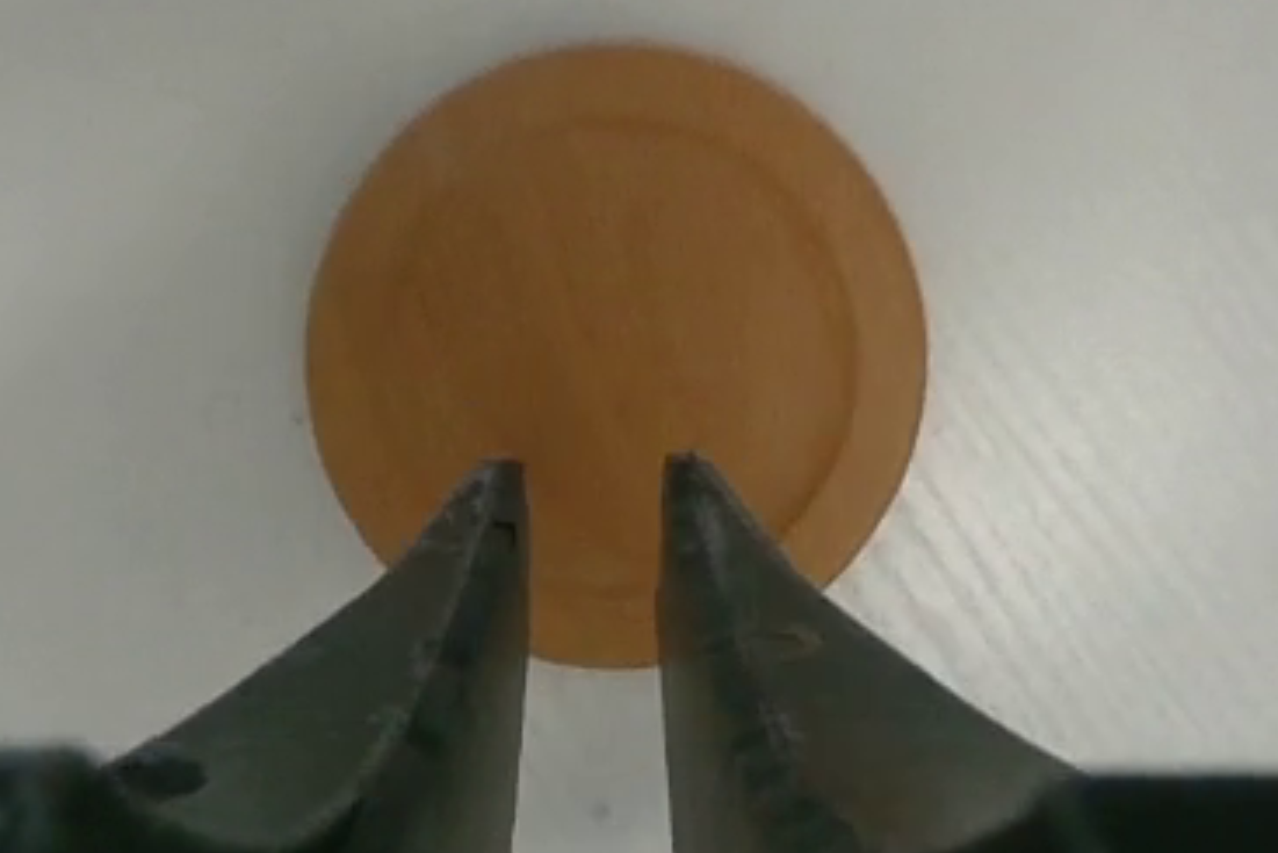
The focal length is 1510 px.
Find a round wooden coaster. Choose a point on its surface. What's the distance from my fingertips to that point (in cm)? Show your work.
Where the fingertips would meet: at (591, 490), depth ≈ 14.9 cm
Round wooden coaster: at (618, 287), depth ≈ 22.6 cm
Forward = object depth − fingertip depth = 22.6 − 14.9 = 7.7 cm
Right of the fingertips ≈ 0.3 cm
Down from the fingertips ≈ -2.1 cm
Distance = √(forward² + right² + down²) = √(7.7² + 0.3² + (-2.1)²) = 8.0 cm
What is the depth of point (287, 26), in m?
0.231
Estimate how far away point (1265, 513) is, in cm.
22.1
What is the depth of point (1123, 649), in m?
0.223
